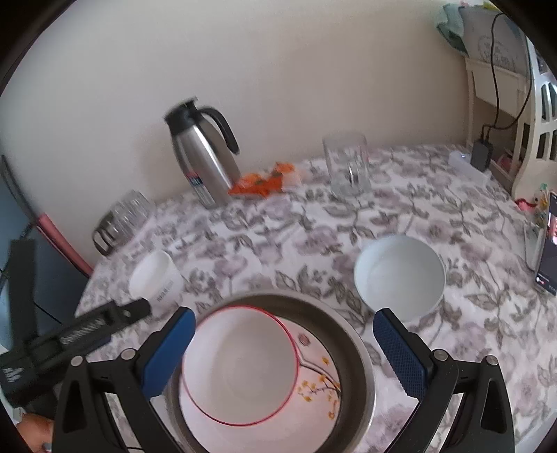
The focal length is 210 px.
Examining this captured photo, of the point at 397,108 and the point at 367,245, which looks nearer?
the point at 367,245

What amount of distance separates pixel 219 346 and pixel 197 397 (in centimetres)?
6.8

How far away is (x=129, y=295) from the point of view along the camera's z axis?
413 mm

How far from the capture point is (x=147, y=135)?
20.09 inches

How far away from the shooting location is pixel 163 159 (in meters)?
0.576

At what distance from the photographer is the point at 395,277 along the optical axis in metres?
0.245

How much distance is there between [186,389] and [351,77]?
0.643 metres

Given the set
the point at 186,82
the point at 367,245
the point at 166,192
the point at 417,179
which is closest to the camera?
the point at 367,245

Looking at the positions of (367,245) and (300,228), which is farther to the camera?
(300,228)

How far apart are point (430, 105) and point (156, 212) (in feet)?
3.032

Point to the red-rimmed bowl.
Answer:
(240, 366)

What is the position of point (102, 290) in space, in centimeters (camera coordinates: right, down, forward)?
(-55.2, 13.6, 47.4)

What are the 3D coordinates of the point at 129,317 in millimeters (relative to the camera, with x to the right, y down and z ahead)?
(-123, 58, 133)

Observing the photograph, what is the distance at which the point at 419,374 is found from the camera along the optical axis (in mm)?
58

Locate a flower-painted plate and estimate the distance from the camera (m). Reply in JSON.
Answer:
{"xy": [320, 383], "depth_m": 0.182}

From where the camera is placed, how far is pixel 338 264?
31.2cm

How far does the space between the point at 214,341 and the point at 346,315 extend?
0.539ft

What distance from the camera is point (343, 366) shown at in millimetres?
173

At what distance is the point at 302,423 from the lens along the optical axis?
15.9 cm
